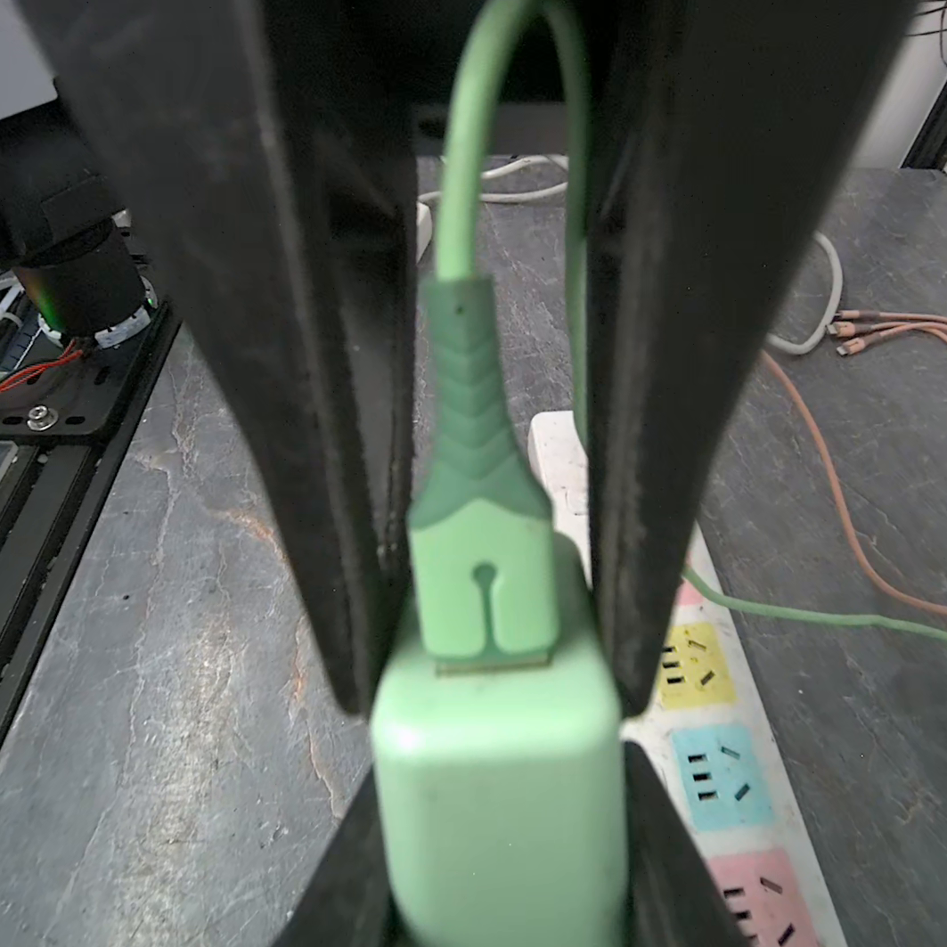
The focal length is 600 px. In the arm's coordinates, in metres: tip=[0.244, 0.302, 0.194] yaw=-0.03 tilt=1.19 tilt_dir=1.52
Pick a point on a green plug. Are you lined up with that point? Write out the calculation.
Green plug: at (481, 532)
Going straight down, the gripper lands at: (500, 771)
Offset right in the picture ≈ -0.005 m
Offset up in the picture ≈ 0.007 m
Picture right, in the arm's axes = (cos(yaw), sin(yaw)) = (cos(-0.03), sin(-0.03)) = (1.000, -0.030)
Picture up, in the arm's axes = (-sin(yaw), cos(yaw)) = (0.030, 1.000)
Move = offset right × picture right + offset up × picture up = -0.005 × (1.000, -0.030) + 0.007 × (0.030, 1.000) = (-0.005, 0.007) m
New position = tip + move = (0.244, 0.302) + (-0.005, 0.007) = (0.239, 0.309) m
Length of the move = √((-0.005)² + 0.007²) = 0.009 m
Lined up (within 0.02 m)? 0.009 < 0.02, so yes
